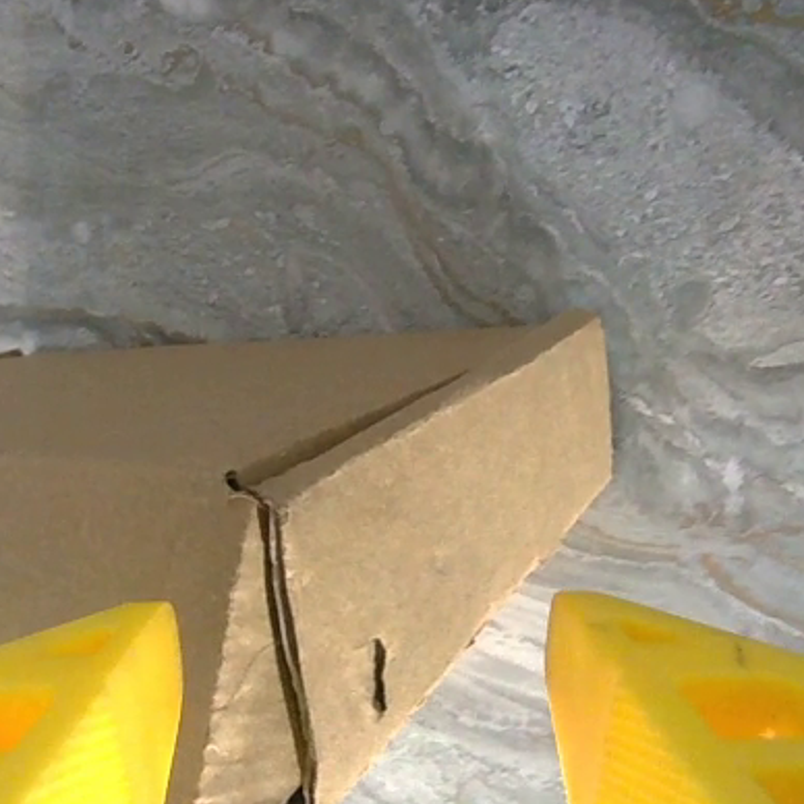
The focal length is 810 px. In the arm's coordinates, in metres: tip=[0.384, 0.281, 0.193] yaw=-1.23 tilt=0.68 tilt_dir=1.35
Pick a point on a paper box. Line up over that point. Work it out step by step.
Paper box: at (106, 456)
Spot straight below the gripper: (693, 395)
Error right in the image ~ -0.056 m
Error up in the image ~ 0.012 m (as if seen from straight overhead; perspective puts the point's pixel below the landing spot)
Image right, in the arm's axes = (cos(yaw), sin(yaw)) = (cos(-1.23), sin(-1.23)) = (0.334, -0.942)
Image up, in the arm's axes = (-sin(yaw), cos(yaw)) = (0.942, 0.334)
Move = error right * image right + error up * image up = -0.056 * (0.334, -0.942) + 0.012 * (0.942, 0.334) = (-0.007, 0.057) m
Target = tip + move = (0.384, 0.281) + (-0.007, 0.057) = (0.377, 0.338) m
Distance to move = sqrt((-0.007)**2 + 0.057**2) = 0.057 m
Lined up before the move (within 0.02 m)? 0.057 >= 0.02, so no
